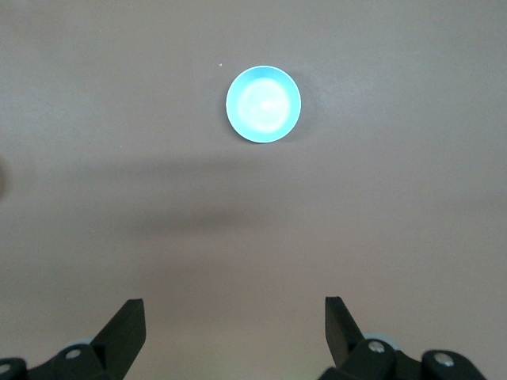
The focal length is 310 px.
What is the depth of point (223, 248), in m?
0.583
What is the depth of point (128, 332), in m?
0.131
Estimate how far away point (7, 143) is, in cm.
55.9
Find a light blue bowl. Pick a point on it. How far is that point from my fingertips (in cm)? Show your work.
Where the fingertips would meet: pixel (235, 302), depth ≈ 16.4 cm
Light blue bowl: pixel (263, 103), depth ≈ 52.3 cm
Ahead = object depth − fingertip depth = 52.3 − 16.4 = 35.9 cm
Right of the fingertips ≈ 2.4 cm
Down from the fingertips ≈ -21.0 cm
Straight-line distance = √(ahead² + right² + down²) = √(35.9² + 2.4² + (-21.0)²) = 41.7 cm
